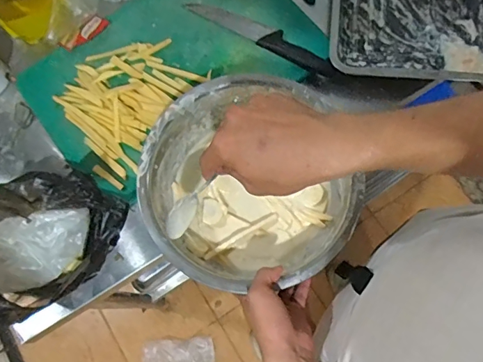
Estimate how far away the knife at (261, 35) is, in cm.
70.3
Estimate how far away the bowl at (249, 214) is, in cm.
58.8
